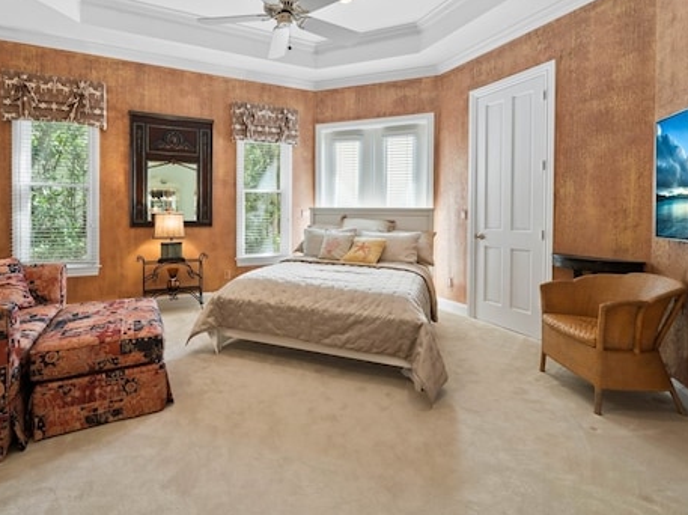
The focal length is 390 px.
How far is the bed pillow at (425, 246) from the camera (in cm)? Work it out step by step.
Edges: (426, 231), (425, 265)
Physical span ≈ 37.6 cm
Span in the image = √((426 - 425)² + (265 - 231)²) = 34 px
Depth = focal length · physical span / span in the image = 390 · 37.6 / 34 = 431.3 cm
